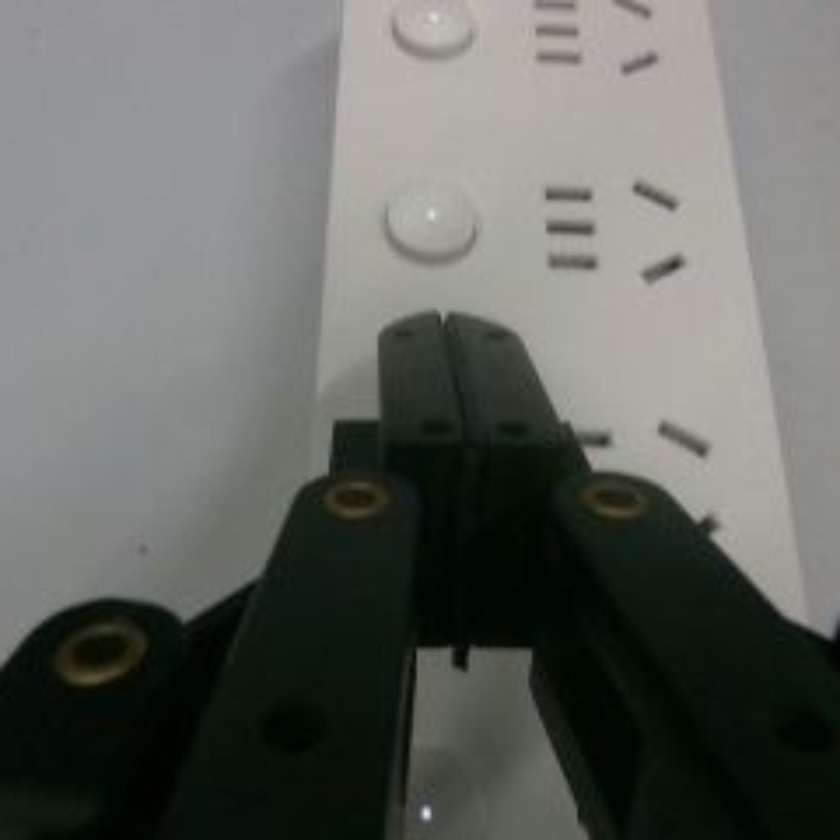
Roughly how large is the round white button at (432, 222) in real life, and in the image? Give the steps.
Physical size ≈ 1.5 cm
Edge pixels: (386, 222), (477, 222)
Apparent size = 477 - 386 = 91 px
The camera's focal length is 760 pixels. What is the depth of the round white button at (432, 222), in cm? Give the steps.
Depth = focal length · physical size / apparent size = 760 · 1.5 / 91 = 12.5 cm
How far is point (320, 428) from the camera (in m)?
0.098
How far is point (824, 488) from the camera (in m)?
0.141
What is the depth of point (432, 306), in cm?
11.5
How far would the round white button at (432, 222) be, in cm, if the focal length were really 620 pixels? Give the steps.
Depth = focal length · physical size / apparent size = 620 · 1.5 / 91 = 10.2 cm
